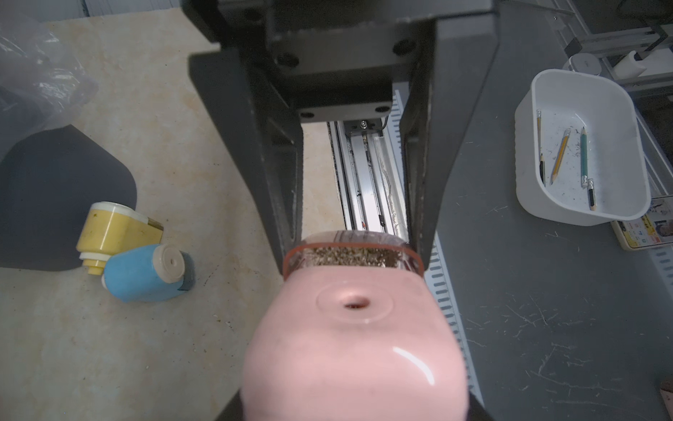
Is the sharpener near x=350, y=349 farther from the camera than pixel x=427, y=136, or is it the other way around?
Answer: Pixel x=427, y=136 is the more distant one.
